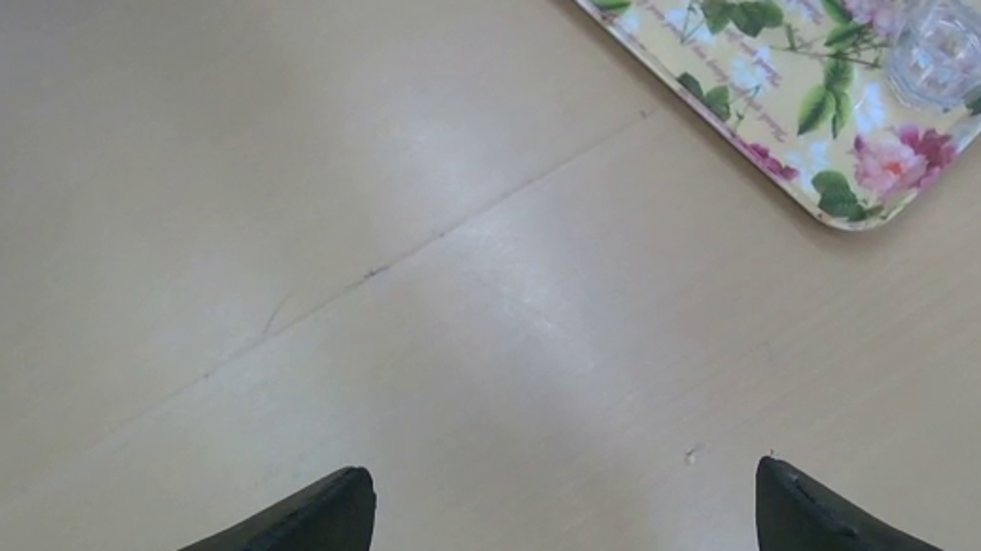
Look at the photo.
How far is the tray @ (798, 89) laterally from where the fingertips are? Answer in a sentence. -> My estimate is 9.9 cm to the right.
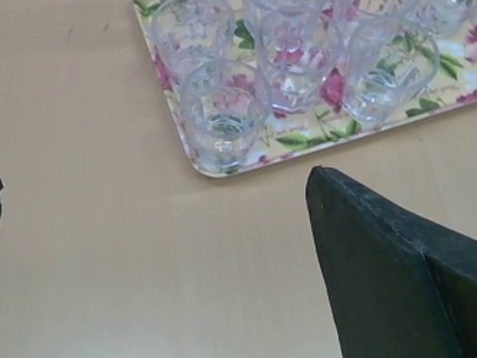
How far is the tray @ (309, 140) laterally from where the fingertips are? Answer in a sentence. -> My estimate is 11.3 cm to the right.
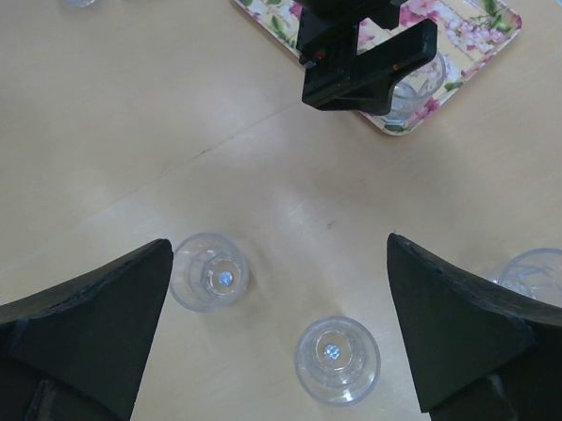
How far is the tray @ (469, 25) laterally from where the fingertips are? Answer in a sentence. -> My estimate is 21.2 cm to the right.
